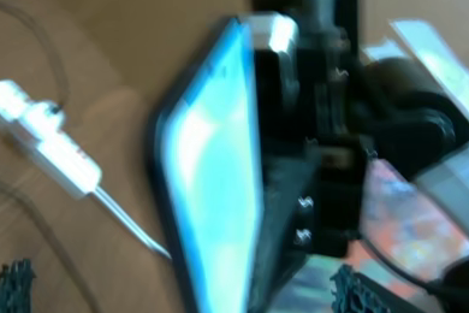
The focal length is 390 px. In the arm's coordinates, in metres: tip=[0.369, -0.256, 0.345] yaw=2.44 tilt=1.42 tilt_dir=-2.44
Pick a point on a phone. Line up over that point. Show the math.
Phone: pixel (203, 155)
Where the gripper would land: (183, 287)
Offset right in the image ≈ -0.015 m, after correcting for the viewing angle (in raw pixels, the point is right of the landing spot)
Offset up in the image ≈ 0.021 m
Image right, in the arm's axes = (cos(yaw), sin(yaw)) = (cos(2.44), sin(2.44)) = (-0.764, 0.645)
Image up, in the arm's axes = (-sin(yaw), cos(yaw)) = (-0.645, -0.764)
Move = offset right × image right + offset up × image up = -0.015 × (-0.764, 0.645) + 0.021 × (-0.645, -0.764) = (-0.002, -0.026) m
Target = tip + move = (0.369, -0.256) + (-0.002, -0.026) = (0.367, -0.282) m
Length of the move = √((-0.002)² + (-0.026)²) = 0.026 m
Lined up already (within 0.02 m)? 0.026 ≥ 0.02, so no
